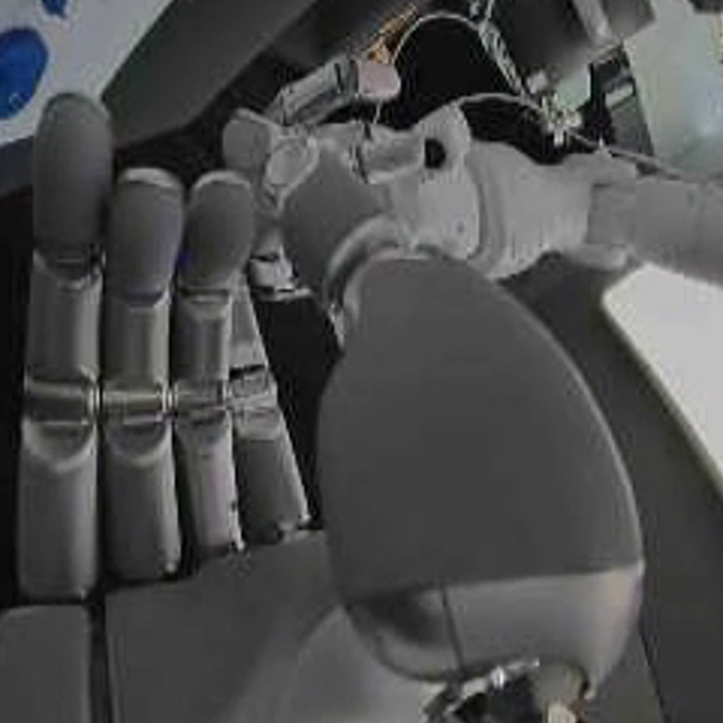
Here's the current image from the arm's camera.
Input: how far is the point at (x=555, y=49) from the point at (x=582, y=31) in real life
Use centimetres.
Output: 9.6 cm.
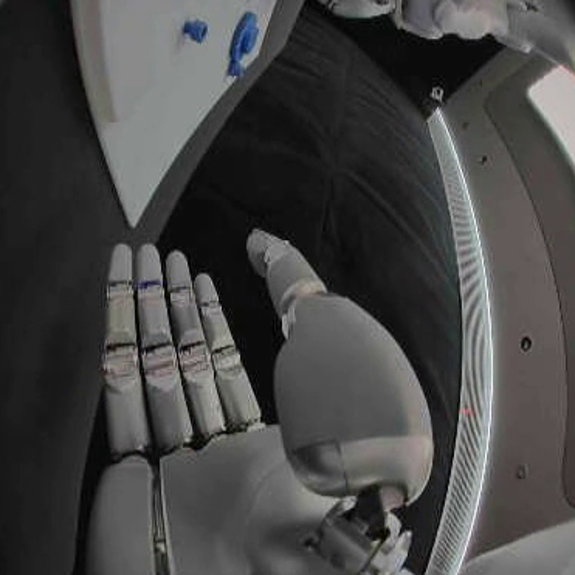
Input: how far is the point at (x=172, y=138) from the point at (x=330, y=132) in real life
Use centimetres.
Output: 110.9 cm.
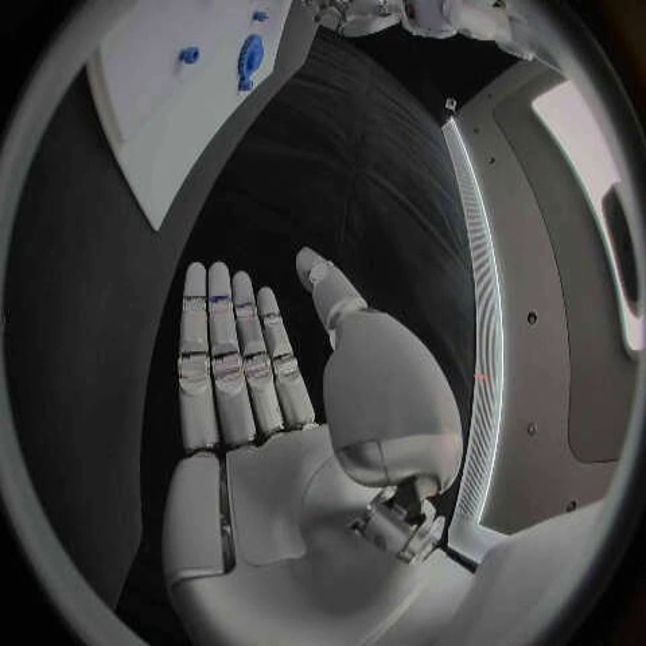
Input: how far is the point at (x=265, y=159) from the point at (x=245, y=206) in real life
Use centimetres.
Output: 24.0 cm.
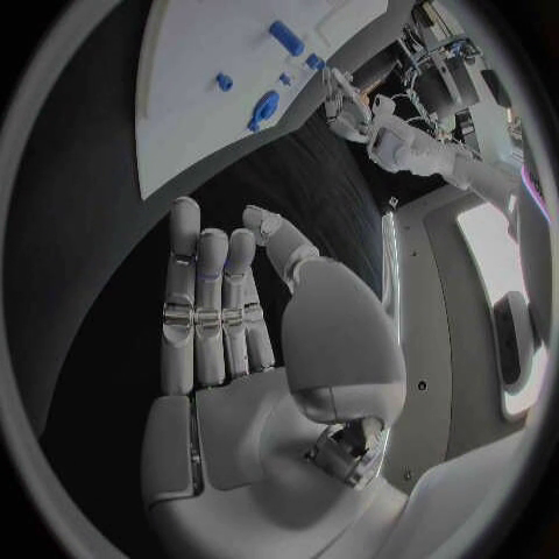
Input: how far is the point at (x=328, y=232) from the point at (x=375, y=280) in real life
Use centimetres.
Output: 95.3 cm.
